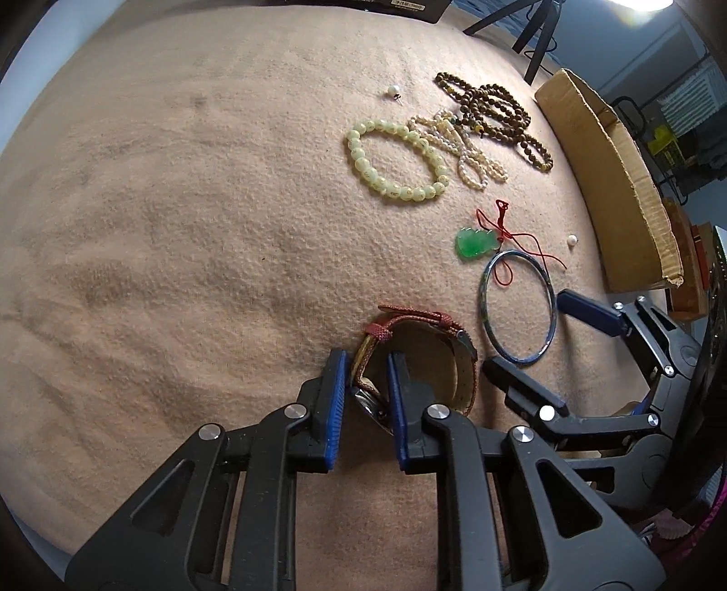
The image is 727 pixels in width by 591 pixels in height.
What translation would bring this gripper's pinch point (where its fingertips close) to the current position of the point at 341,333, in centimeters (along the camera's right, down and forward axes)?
(-1.0, -1.4, -0.8)

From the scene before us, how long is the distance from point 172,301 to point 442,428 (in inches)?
4.72

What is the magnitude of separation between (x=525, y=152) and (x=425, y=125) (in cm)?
9.6

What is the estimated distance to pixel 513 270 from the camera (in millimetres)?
156

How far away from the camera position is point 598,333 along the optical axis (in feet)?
0.56

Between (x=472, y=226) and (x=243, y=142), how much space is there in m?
0.14

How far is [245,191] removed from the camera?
125mm

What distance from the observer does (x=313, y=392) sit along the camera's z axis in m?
0.09

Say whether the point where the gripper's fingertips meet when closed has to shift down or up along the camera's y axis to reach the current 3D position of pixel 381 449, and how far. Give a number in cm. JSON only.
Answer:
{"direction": "down", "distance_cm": 4.2}

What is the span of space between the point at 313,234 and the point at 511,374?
11.8cm

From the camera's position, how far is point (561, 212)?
0.19 meters

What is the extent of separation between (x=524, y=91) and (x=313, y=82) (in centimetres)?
26.8

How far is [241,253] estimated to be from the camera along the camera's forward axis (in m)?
0.12

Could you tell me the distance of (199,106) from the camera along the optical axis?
0.422 ft

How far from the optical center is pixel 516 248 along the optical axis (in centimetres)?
16.1

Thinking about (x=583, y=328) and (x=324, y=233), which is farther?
(x=583, y=328)

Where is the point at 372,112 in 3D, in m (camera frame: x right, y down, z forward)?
(0.006, -0.114, 0.158)

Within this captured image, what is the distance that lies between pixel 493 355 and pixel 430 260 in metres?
0.06

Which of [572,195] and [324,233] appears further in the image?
[572,195]

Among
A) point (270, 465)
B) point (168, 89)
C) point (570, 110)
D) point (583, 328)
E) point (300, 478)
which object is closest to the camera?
point (270, 465)

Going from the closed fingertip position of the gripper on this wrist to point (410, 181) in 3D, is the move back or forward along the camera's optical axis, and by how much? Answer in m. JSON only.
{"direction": "forward", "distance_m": 0.020}

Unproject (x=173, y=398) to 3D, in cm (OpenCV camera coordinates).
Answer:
(-8.5, 5.0, 9.7)

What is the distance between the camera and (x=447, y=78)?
192mm

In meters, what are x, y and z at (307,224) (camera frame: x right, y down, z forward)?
(-0.027, -0.030, 0.130)

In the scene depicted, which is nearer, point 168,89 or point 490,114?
point 168,89

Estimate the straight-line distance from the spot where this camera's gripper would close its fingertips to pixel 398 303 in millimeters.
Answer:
32

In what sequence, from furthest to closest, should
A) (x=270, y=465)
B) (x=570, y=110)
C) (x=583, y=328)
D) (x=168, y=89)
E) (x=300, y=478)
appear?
(x=570, y=110) > (x=583, y=328) > (x=168, y=89) > (x=300, y=478) > (x=270, y=465)
